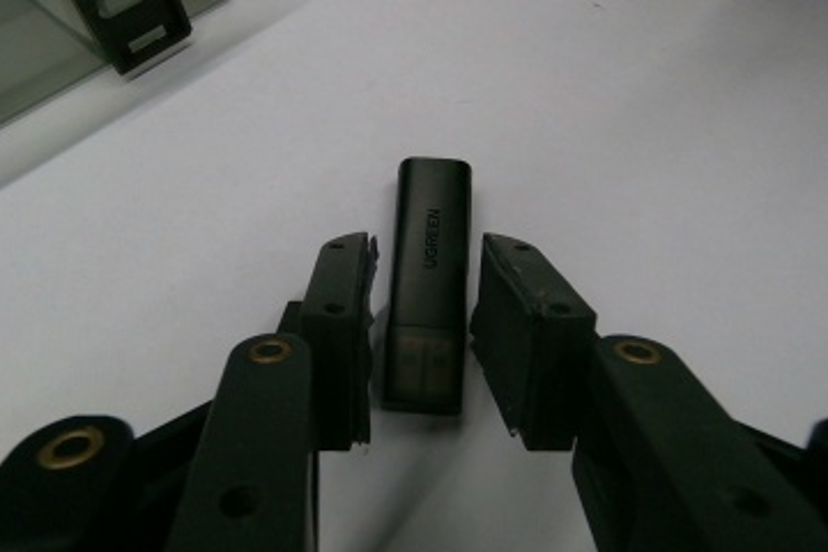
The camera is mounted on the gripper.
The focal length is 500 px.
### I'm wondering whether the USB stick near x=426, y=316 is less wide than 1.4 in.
Yes.

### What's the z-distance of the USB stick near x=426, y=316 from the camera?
Roughly 10.2 cm.

